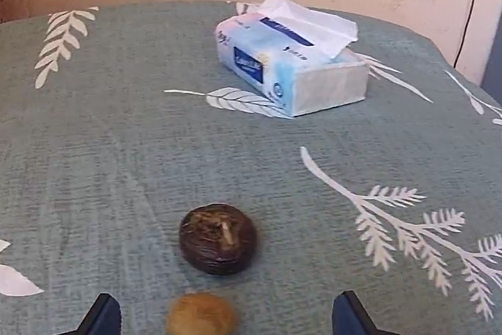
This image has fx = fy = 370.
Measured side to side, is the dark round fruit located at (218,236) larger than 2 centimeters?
Yes

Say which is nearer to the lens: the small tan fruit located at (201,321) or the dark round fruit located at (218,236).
The small tan fruit is closer.

